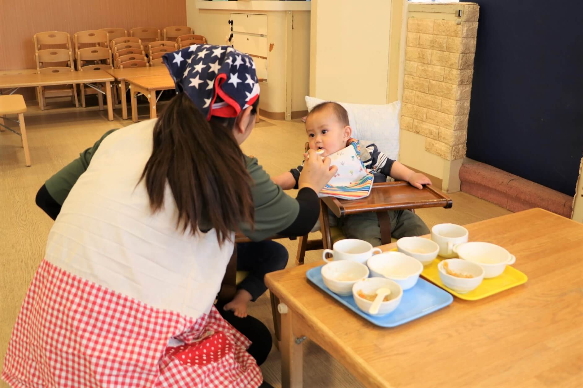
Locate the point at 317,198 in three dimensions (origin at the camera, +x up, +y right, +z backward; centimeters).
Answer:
(-1, 8, -150)

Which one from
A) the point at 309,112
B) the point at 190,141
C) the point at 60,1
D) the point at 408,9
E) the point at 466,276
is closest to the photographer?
the point at 190,141

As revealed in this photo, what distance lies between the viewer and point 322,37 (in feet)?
15.6

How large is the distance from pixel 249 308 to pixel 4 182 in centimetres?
260

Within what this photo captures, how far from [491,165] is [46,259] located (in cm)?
321

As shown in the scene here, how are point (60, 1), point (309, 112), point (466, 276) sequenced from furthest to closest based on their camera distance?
point (60, 1) → point (309, 112) → point (466, 276)

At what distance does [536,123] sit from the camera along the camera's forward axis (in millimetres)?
3305

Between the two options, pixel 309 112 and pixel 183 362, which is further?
pixel 309 112

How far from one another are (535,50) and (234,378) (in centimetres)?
286

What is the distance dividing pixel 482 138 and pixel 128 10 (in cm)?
577

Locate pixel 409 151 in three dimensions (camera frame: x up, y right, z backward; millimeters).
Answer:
(333, 928, -4059)

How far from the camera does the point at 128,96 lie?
7.17m

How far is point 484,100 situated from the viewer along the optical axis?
3617mm

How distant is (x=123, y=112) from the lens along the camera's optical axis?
19.8 ft

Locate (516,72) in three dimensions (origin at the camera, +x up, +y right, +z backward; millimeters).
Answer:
(790, 1463, -3357)

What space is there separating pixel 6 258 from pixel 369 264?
2200 millimetres

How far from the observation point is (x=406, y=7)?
3.74 meters

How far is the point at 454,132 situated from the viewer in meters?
3.59

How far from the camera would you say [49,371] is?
1.22 meters

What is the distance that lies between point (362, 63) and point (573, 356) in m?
3.44

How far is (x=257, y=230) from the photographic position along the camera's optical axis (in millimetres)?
1319

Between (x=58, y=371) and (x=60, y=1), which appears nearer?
(x=58, y=371)

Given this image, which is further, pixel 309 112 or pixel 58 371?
pixel 309 112
